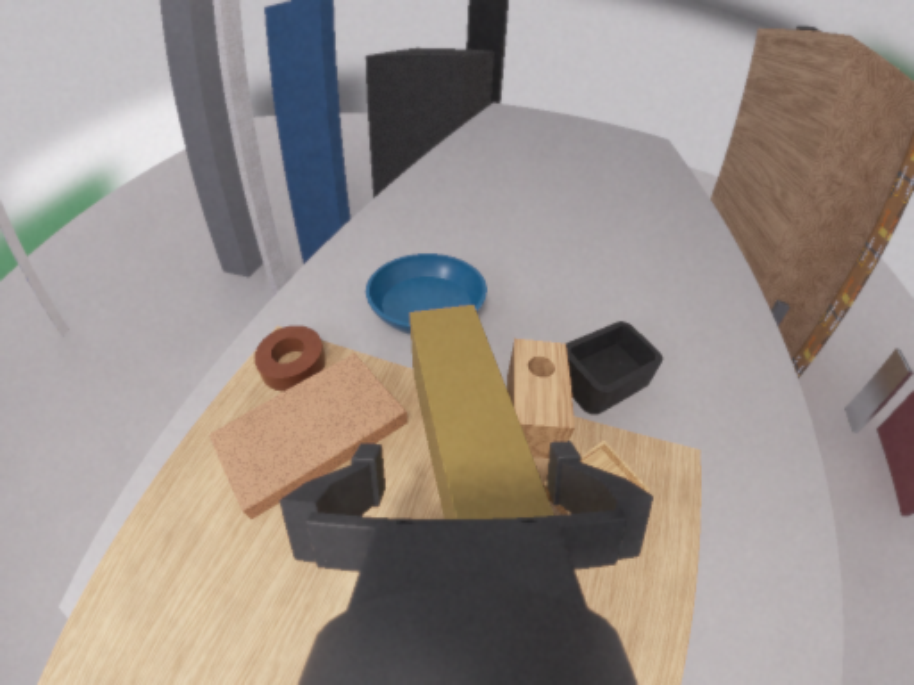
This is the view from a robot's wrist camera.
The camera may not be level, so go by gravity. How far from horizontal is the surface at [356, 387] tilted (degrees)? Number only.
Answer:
0
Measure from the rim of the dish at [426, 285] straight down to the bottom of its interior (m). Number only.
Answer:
0.022
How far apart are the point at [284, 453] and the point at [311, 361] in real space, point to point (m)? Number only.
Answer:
0.091
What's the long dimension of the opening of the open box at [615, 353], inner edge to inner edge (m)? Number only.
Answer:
0.075
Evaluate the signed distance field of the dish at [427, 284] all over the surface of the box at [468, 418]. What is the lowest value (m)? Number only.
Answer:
0.032
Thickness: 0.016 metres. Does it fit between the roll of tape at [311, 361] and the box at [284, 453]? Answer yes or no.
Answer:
No
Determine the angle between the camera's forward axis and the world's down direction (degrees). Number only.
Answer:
45
